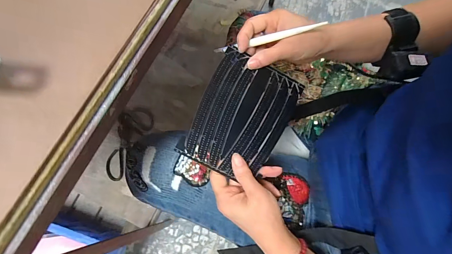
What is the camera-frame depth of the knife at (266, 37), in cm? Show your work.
Opposite edges: (215, 51), (327, 22)
Physical span across the line of sight ≈ 15.1 cm
Span in pixels = √((327 − 215)² + (51 − 22)²) = 116 px
Focal length ≈ 250 px
Depth = focal length × physical span / span in pixels = 250 × 15.1 / 116 = 32.5 cm
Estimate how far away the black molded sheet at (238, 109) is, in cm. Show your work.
Opposite edges: (262, 68), (202, 185)
Physical span across the line of sight ≈ 17.7 cm
Span in pixels = √((262 − 202)² + (185 − 68)²) = 131 px
Depth = focal length × physical span / span in pixels = 250 × 17.7 / 131 = 33.8 cm
